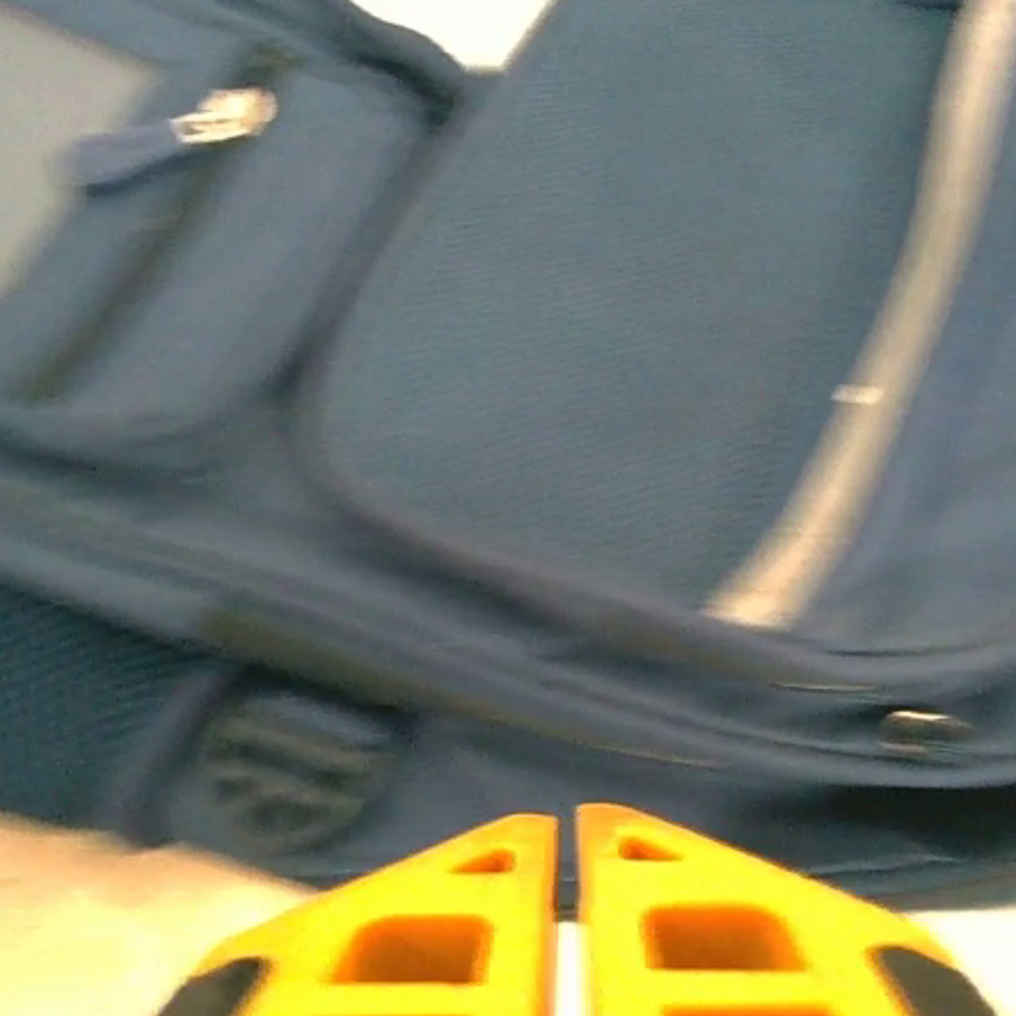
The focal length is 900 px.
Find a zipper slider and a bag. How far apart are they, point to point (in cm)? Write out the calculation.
Zipper slider: pixel (108, 161), depth ≈ 20.2 cm
Bag: pixel (779, 449), depth ≈ 18.3 cm
Offset in the image plane ≈ 16.2 cm
Depth offset = 20.2 - 18.3 = 1.9 cm
Straight-line distance = √(offset in the image plane² + depth offset²) = √(16.2² + 1.9²) = 16.3 cm
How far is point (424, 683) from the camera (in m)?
0.166
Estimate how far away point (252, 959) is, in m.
0.064
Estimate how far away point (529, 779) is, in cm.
18.5
